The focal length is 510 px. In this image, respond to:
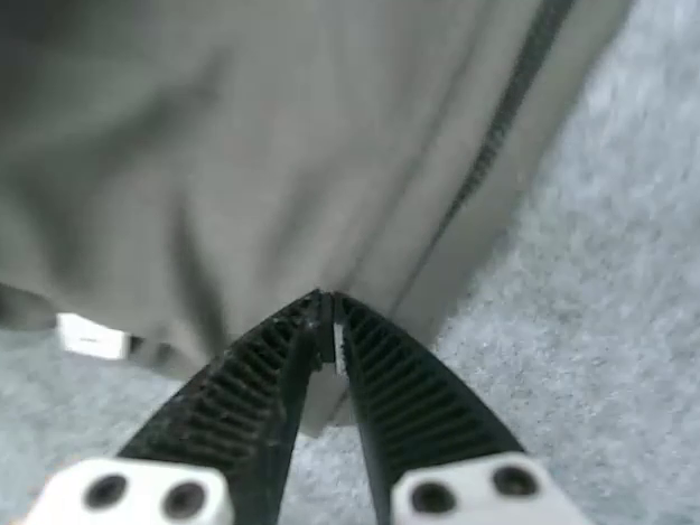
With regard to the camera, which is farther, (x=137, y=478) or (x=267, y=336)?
(x=267, y=336)

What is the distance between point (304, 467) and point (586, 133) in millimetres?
143

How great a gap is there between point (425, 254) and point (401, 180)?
0.92 inches

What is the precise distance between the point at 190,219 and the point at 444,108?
80 mm

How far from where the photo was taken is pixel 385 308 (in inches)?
6.13

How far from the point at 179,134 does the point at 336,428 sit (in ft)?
0.358

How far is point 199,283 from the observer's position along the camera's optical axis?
0.522 feet

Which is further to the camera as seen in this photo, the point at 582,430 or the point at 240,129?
the point at 582,430

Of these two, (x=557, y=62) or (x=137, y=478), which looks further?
(x=557, y=62)

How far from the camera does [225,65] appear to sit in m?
0.136

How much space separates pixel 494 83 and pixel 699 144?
0.060m

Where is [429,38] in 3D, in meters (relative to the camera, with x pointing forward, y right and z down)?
(0.127, 0.020, -0.056)

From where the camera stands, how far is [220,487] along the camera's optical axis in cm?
7.4

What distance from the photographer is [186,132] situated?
5.70 inches

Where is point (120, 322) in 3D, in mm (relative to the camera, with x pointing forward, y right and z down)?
(160, -72, 19)

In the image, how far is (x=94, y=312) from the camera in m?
0.159

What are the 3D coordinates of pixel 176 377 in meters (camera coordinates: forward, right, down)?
(0.170, -0.058, 0.038)

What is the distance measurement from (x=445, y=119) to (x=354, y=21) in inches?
1.33

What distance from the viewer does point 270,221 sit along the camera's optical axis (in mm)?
150

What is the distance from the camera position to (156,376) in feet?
0.556

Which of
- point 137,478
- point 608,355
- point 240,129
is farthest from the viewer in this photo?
point 608,355

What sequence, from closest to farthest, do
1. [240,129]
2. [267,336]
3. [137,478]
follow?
1. [137,478]
2. [267,336]
3. [240,129]

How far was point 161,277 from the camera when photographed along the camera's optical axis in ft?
0.514
